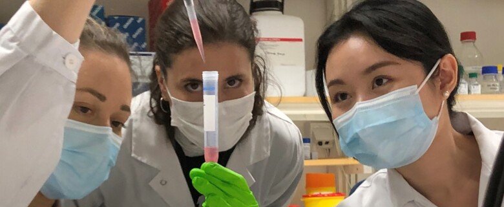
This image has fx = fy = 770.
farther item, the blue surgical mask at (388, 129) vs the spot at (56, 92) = blue surgical mask at (388, 129)
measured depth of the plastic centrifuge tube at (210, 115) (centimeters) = 90.8
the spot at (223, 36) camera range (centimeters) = 108.2
